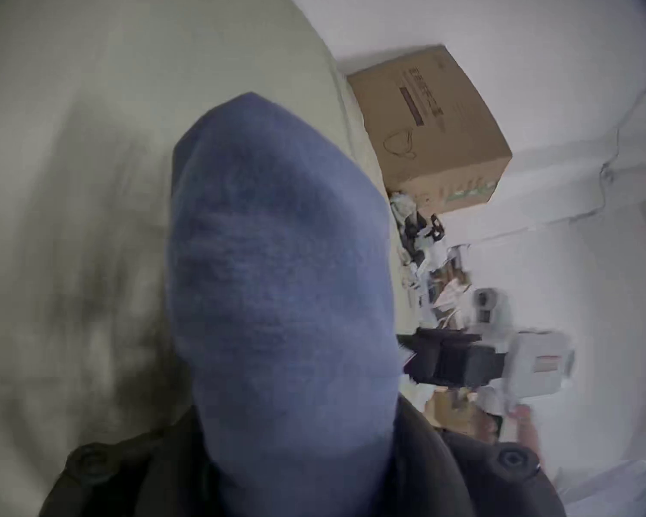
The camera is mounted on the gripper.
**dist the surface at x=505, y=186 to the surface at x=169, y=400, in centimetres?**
302.8 centimetres

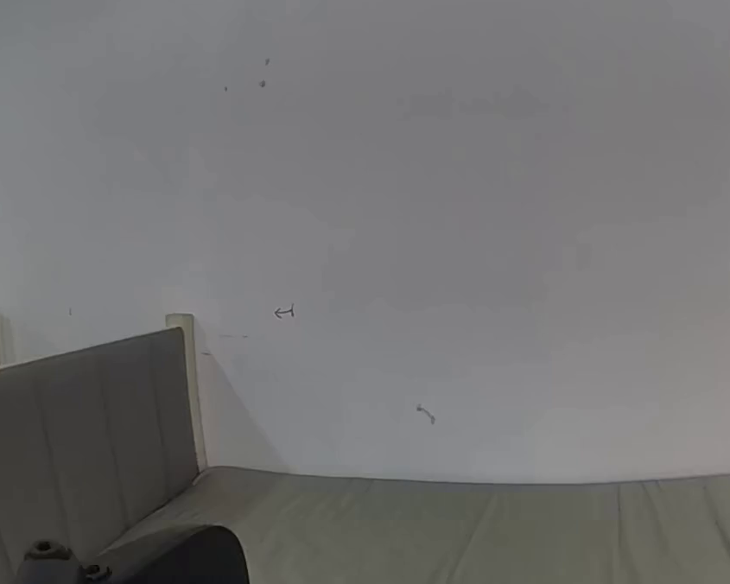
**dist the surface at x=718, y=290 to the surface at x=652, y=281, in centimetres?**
16.9 centimetres

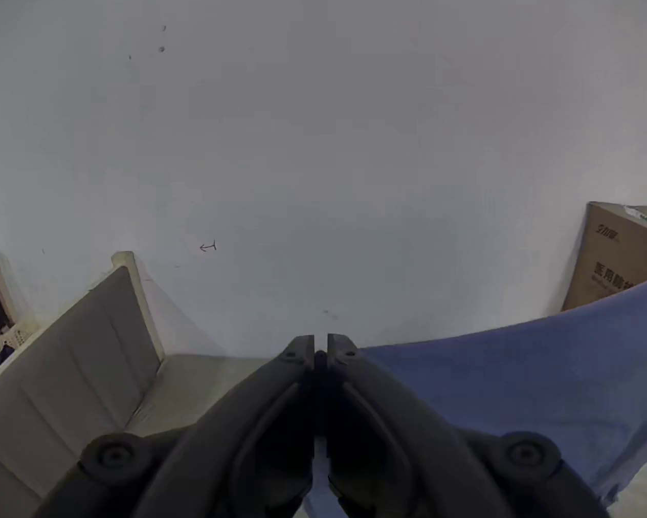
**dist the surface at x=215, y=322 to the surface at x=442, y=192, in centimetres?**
76.0 centimetres

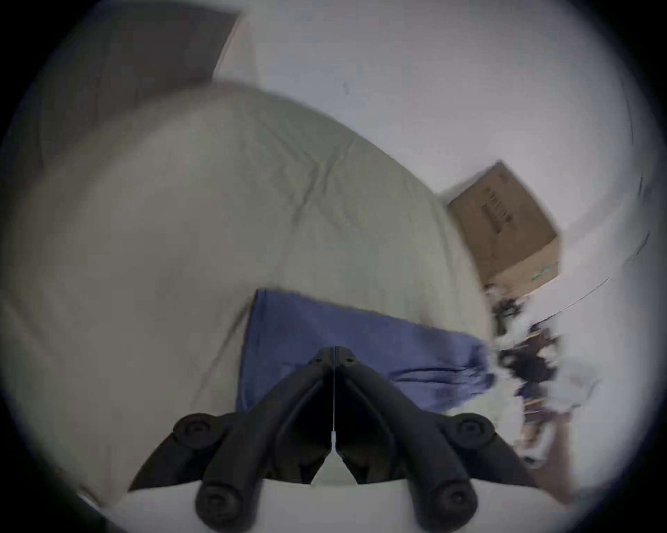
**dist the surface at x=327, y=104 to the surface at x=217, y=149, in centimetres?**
69.5 centimetres

